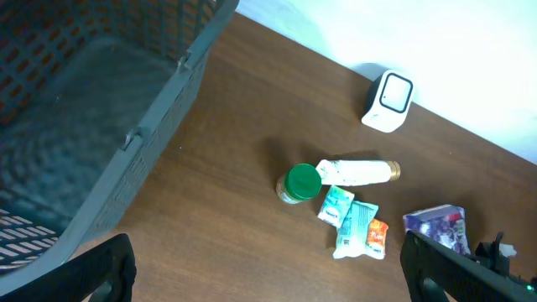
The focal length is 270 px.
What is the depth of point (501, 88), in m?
0.638
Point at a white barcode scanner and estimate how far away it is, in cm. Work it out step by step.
Location: (390, 93)
Edge pixels: (378, 129), (397, 72)
Size in the image = √((397 - 378)² + (129 - 72)²) = 60 px
Actual size ≈ 14.2 cm
Depth = focal length · actual size / size in the image = 270 · 14.2 / 60 = 63.9 cm
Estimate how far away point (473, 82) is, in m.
0.648
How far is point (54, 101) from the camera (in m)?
0.501
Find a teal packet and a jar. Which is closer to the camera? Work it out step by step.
Teal packet: at (338, 200), depth ≈ 56.1 cm
Jar: at (299, 183), depth ≈ 50.2 cm
Comparison: 50.2 < 56.1
Answer: jar
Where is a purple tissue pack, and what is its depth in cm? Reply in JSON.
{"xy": [437, 221], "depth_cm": 58.8}
